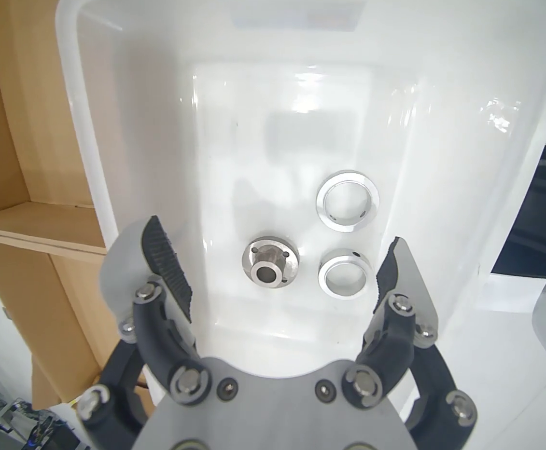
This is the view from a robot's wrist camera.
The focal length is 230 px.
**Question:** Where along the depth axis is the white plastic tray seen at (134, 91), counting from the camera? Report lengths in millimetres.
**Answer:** ~131 mm

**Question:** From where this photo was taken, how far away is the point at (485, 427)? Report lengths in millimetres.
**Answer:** ~1210 mm

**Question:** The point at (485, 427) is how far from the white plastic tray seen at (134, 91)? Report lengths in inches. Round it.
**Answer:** ~86 in

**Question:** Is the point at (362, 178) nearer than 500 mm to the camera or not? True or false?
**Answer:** True

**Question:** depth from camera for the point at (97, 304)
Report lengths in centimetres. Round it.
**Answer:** ~31 cm

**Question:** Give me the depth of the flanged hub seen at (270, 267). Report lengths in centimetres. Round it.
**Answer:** ~21 cm

